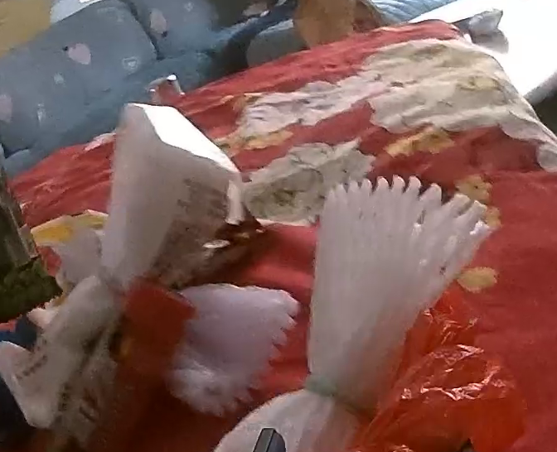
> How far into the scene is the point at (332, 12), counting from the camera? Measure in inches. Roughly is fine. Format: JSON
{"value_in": 39}
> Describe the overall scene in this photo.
A bed or similar surface is covered with a red cloth that has a pale and yellow floral pattern. Several whitish bundled items and crinkled plastic lie on top of it. Behind it is blue fabric with light patches, and the picture is a little blurry.
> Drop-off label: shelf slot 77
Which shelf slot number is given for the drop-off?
Slot 77
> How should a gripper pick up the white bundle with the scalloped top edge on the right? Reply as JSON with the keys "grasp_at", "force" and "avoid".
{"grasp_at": "the narrow gathered neck", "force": "gentle", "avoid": "crushing the fanned-out scalloped end"}
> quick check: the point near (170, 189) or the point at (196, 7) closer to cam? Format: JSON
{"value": "point near (170, 189)"}
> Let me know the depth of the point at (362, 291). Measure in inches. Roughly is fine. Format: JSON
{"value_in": 6}
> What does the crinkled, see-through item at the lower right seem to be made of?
Thin plastic film
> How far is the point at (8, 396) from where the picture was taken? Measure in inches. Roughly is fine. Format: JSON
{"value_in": 9}
